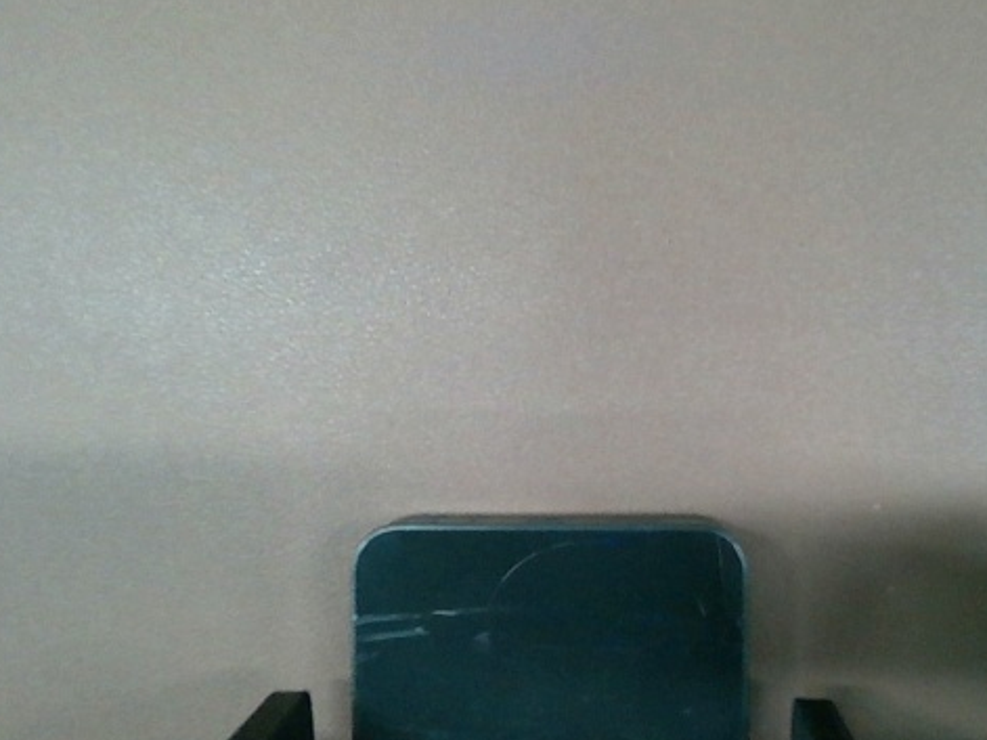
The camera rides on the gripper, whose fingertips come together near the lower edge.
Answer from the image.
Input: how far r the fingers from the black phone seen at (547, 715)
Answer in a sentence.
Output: The Euclidean distance from the gripper fingertips to the black phone seen at (547, 715) is 1.5 cm.
